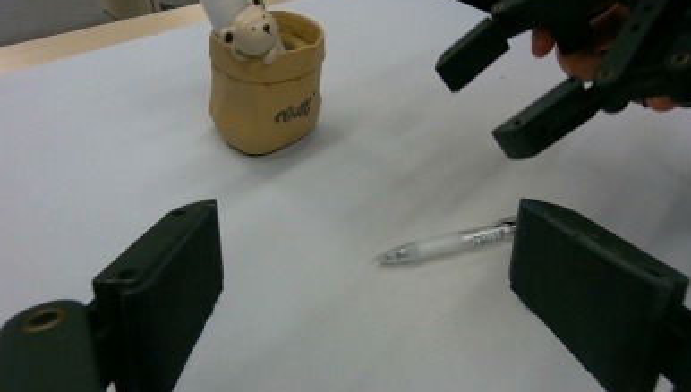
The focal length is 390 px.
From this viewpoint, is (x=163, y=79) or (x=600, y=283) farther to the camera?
(x=163, y=79)

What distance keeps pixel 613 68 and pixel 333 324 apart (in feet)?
0.56

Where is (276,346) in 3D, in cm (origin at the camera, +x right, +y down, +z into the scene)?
(-3.4, 7.4, 19.1)

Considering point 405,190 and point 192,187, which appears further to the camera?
point 405,190

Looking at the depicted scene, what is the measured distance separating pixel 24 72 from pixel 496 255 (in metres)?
0.41

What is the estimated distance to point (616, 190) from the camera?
31.0 centimetres

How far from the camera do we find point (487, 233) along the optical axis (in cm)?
24.9

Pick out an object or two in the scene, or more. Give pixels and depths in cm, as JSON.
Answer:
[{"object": "pen", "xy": [450, 244], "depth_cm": 24.1}, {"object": "tan pouch", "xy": [265, 81], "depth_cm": 24.4}]

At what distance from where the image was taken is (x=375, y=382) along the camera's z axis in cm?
18.5

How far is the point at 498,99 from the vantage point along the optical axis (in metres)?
0.39

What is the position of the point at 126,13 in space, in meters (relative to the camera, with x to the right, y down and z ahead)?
(-0.932, -0.776, 1.613)

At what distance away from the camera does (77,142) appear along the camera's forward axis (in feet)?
0.90

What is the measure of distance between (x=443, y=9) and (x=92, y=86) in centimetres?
44.7

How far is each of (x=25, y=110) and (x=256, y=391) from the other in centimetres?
28.0

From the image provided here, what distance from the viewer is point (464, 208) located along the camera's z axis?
27.5 cm

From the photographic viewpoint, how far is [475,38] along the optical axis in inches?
8.72

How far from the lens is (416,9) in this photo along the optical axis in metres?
0.53
